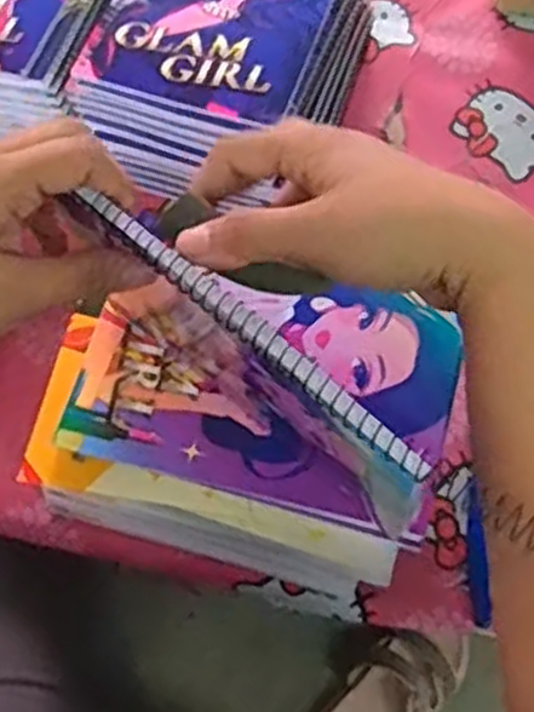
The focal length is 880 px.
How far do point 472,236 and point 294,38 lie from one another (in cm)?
31.9

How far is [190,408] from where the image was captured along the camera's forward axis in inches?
18.80

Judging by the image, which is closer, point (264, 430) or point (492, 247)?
point (492, 247)

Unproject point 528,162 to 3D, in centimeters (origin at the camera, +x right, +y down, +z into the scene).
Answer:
(20.5, -15.1, 67.2)

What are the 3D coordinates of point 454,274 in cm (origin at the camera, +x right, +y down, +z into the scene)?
(7.0, -3.1, 32.5)

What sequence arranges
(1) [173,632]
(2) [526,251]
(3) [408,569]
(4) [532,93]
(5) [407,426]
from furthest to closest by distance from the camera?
(1) [173,632] > (4) [532,93] > (3) [408,569] > (5) [407,426] > (2) [526,251]

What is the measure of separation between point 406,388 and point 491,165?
0.904 ft

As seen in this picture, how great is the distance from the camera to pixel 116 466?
1.563ft

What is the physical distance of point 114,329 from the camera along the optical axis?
49.5 centimetres

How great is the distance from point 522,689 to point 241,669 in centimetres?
92.4

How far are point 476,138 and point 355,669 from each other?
0.76m

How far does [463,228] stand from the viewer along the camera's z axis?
0.32m

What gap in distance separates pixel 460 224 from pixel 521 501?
0.11 meters

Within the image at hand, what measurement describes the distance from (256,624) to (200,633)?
2.96 inches

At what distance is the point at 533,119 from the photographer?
685mm

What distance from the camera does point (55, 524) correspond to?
0.58m

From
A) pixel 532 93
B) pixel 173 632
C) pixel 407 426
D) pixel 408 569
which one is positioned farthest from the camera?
pixel 173 632

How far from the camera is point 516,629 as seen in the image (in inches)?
13.07

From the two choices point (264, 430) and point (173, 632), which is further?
point (173, 632)

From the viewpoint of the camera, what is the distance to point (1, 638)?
593 mm

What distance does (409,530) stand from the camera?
44.6 cm

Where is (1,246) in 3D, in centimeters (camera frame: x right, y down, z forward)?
(-10.3, -4.3, 34.7)

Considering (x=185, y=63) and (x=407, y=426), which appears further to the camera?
(x=185, y=63)
